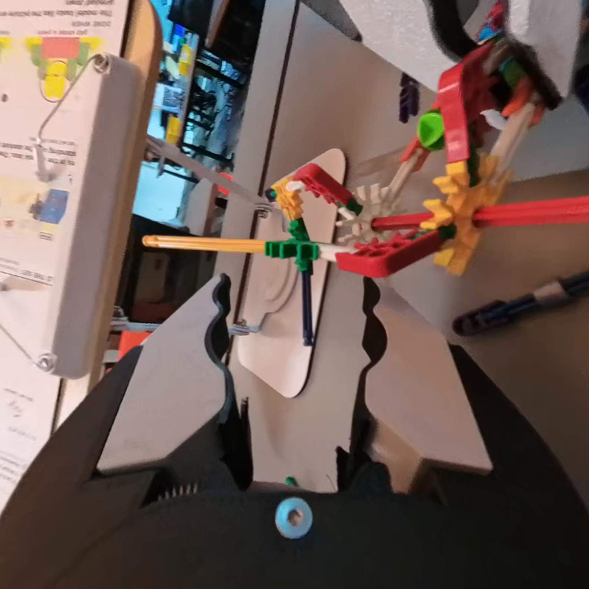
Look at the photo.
Depth reading at pixel (158, 296)? Report lengths in centimeters. A rough figure will do.
Approximately 129 cm.
What's the 3D distance pixel (158, 296) to pixel (483, 149)? Report lengths in centimeters. A rough figure will do.
132 cm
Which has the larger depth value, pixel (272, 335) or pixel (510, 185)?
Farther: pixel (272, 335)
Can you tell if pixel (308, 354) is closer to the camera than pixel (497, 89)?
No.
need distance pixel (272, 335) to pixel (33, 138)
Report lengths in centimeters. A rough figure will do.
Somewhere around 25 cm.
i need the depth for pixel (33, 138)
Report lengths in centimeters. A rough figure will do.
Approximately 23 cm.
